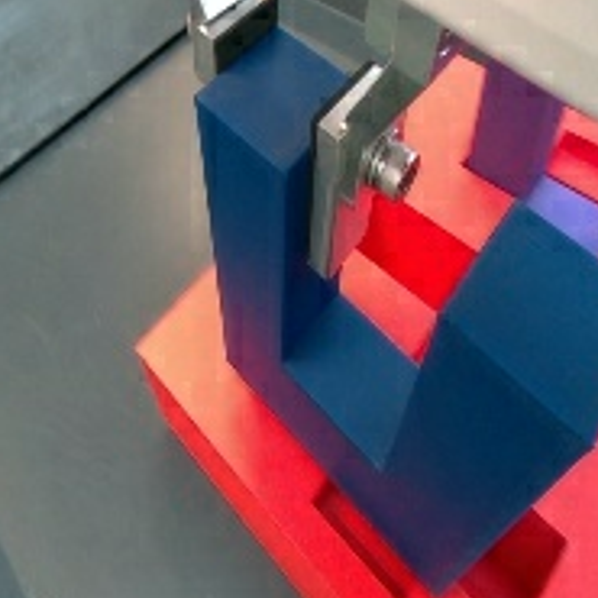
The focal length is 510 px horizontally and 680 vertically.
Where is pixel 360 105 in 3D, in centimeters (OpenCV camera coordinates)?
(1.4, -3.3, 11.7)

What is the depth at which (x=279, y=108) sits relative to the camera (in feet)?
0.42

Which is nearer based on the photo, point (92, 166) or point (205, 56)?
point (205, 56)

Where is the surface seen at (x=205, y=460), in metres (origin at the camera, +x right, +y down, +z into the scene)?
(-0.044, 0.057, 0.232)

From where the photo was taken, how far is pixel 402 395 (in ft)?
0.56

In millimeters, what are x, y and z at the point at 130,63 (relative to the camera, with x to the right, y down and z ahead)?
(-142, -150, 416)

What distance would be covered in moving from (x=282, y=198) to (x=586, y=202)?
0.667ft

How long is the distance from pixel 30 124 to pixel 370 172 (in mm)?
349

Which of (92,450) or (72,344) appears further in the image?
(72,344)

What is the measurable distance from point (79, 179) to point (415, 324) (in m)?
0.26

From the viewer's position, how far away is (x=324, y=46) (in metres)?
0.42

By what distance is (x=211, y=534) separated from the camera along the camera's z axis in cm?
23.5

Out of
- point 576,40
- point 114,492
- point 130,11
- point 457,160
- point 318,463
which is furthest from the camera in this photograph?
point 130,11

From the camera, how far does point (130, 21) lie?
0.42 m

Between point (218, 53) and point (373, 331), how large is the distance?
9.2cm

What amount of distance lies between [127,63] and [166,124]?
7.1cm

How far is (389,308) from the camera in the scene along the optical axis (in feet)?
0.74

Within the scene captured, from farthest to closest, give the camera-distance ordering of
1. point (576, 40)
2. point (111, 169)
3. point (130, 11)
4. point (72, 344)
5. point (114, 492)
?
point (130, 11) → point (111, 169) → point (72, 344) → point (114, 492) → point (576, 40)

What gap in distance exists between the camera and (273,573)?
226 millimetres

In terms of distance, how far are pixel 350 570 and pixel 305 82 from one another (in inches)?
4.76

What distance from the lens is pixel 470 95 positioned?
292mm

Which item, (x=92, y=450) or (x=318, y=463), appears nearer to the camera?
(x=318, y=463)

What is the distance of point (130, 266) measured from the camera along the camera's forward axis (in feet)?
1.04
